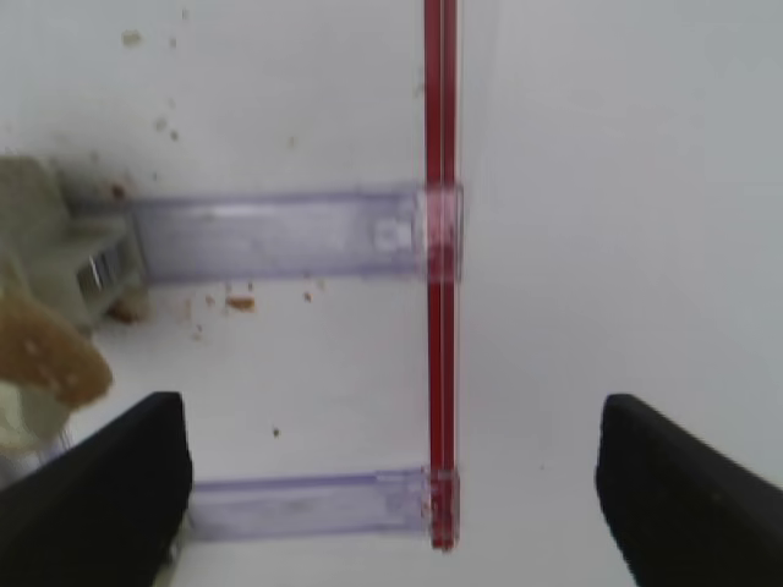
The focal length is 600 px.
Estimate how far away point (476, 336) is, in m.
0.24
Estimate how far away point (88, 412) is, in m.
0.25
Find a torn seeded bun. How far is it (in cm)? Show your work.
Pixel: (47, 357)
Edge pixels: (33, 388), (62, 319)
Size in pixels = sqrt((62 - 33)^2 + (388 - 319)^2) = 75 px
Real size: about 1.8 cm
Distance = focal length * real size / size in pixels = 600 * 1.8 / 75 = 14.4 cm
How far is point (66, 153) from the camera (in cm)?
20.3
